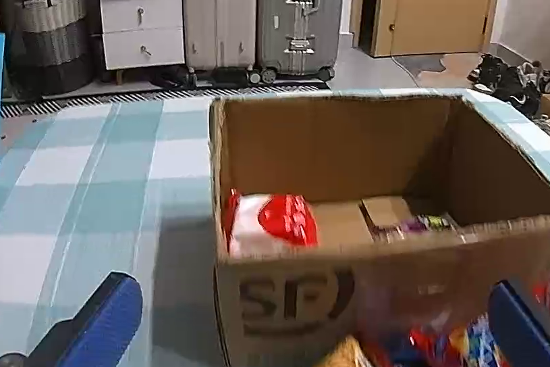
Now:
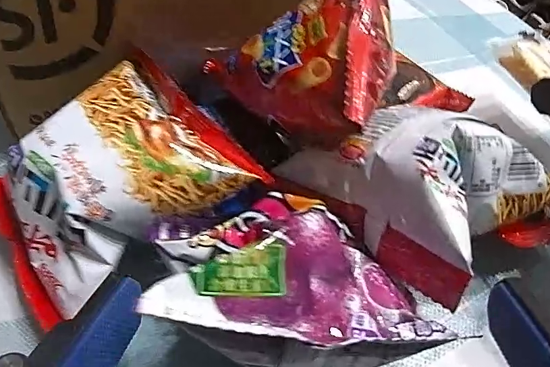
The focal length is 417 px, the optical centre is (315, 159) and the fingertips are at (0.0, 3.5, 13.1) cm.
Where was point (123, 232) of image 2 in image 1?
out of view
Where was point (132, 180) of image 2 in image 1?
out of view
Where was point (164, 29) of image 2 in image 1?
[383, 309]
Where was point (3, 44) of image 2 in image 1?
[242, 314]
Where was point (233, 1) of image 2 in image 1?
[443, 293]
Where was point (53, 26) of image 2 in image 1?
[294, 308]
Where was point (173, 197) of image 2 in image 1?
out of view
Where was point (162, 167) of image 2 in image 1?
out of view
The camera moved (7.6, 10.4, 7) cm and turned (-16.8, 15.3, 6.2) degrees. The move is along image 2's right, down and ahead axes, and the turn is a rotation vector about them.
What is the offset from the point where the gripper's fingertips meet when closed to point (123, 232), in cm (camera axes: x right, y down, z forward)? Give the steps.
Same point in image 1: out of view, so can't triangulate
Depth ≈ 17.3 cm
Right of the camera ≈ -8.7 cm
Down from the camera ≈ 3.3 cm
Offset = (right, down, depth) - fingertips = (-8.7, 3.3, 17.3) - (0.0, 3.5, 13.1) = (-8.7, -0.2, 4.2) cm
Between the fingers? no
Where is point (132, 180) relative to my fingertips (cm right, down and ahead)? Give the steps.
Same point in image 1: out of view, so can't triangulate
Depth ≈ 17.6 cm
Right of the camera ≈ -8.3 cm
Down from the camera ≈ 1.0 cm
Offset = (right, down, depth) - fingertips = (-8.3, 1.0, 17.6) - (0.0, 3.5, 13.1) = (-8.3, -2.5, 4.5) cm
Between the fingers? no
